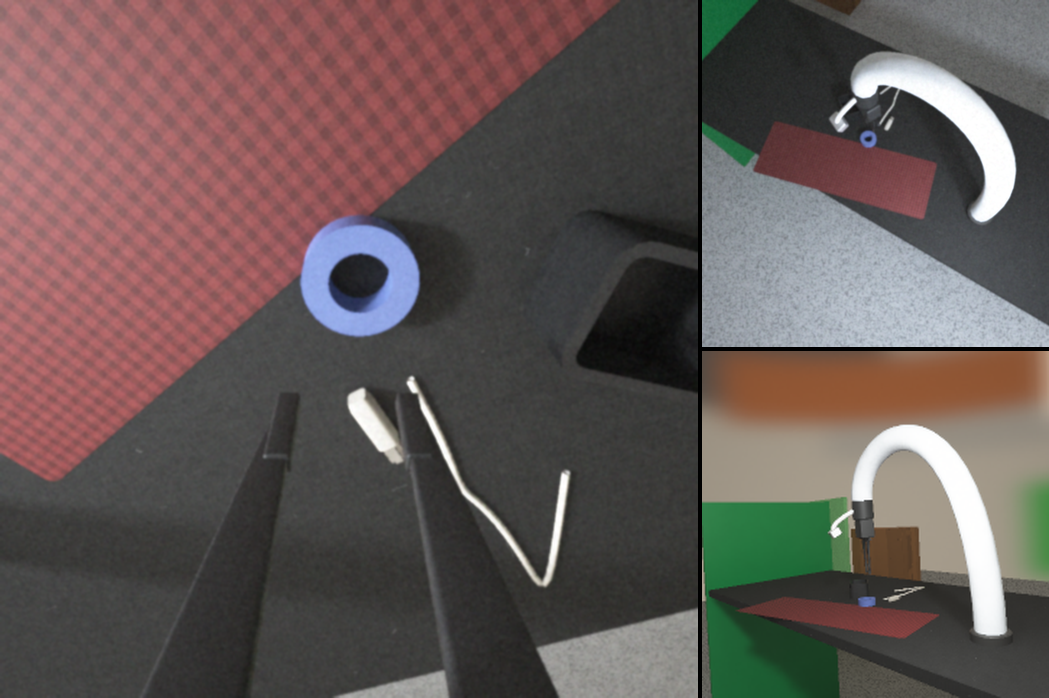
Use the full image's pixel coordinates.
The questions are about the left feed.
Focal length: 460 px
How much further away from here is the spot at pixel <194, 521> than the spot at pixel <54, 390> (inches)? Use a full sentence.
The depth offset of the spot at pixel <194, 521> relative to the spot at pixel <54, 390> is 2.5 in.
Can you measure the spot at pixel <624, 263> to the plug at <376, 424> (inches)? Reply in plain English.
Straight-line distance, the spot at pixel <624, 263> to the plug at <376, 424>: 6.1 in.
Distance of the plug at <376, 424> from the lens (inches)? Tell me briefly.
The depth of the plug at <376, 424> is 11.0 in.
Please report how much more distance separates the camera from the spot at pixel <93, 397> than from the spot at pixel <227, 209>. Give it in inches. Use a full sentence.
Along the viewing axis, the spot at pixel <93, 397> lies beyond the spot at pixel <227, 209> by 2.3 in.
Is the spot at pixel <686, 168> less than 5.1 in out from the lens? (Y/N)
N.
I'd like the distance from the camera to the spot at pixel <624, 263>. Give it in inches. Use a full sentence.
The spot at pixel <624, 263> is at a depth of 7.4 in.
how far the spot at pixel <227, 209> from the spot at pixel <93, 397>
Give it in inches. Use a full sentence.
The real-world distance between the spot at pixel <227, 209> and the spot at pixel <93, 397> is approximately 6.0 in.
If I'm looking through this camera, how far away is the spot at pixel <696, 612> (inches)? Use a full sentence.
From the viewpoint of this photo, the spot at pixel <696, 612> is 68.7 in away.
